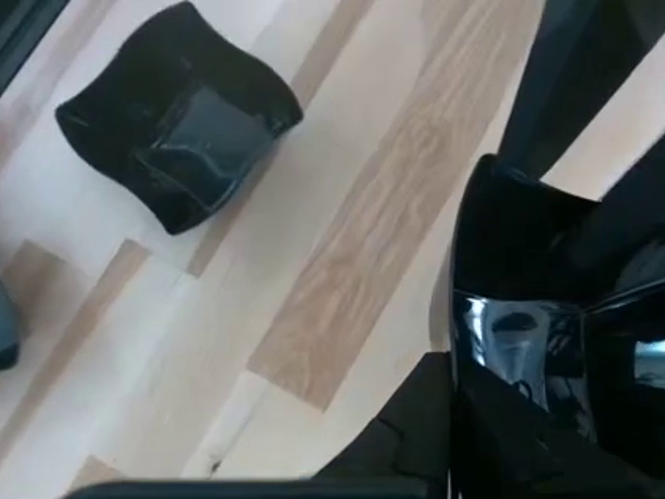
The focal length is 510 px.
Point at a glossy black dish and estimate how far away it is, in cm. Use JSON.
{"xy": [180, 117], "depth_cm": 26.8}
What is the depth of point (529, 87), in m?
0.121
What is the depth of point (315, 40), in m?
0.280
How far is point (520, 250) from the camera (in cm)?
11.6
